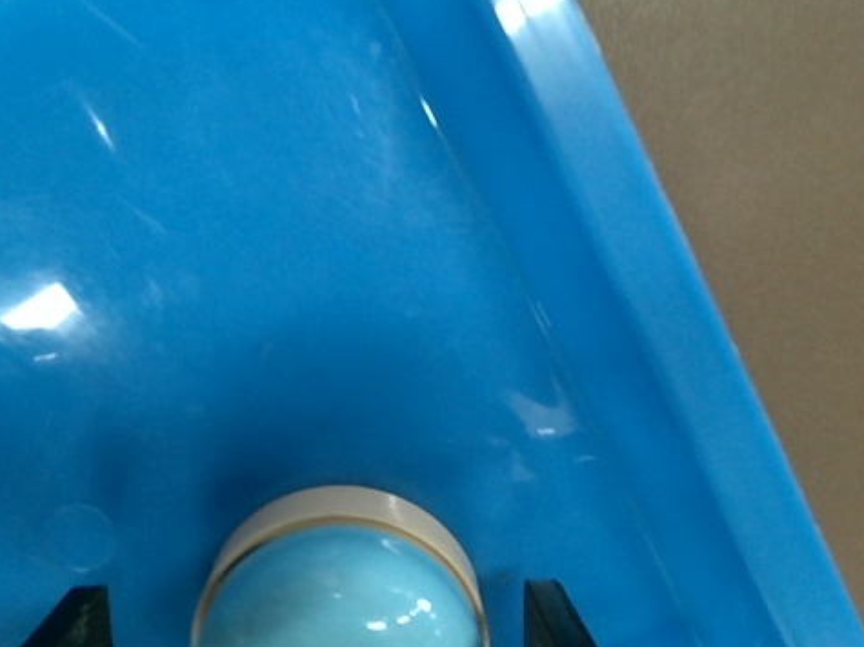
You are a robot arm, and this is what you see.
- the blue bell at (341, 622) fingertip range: 41 mm
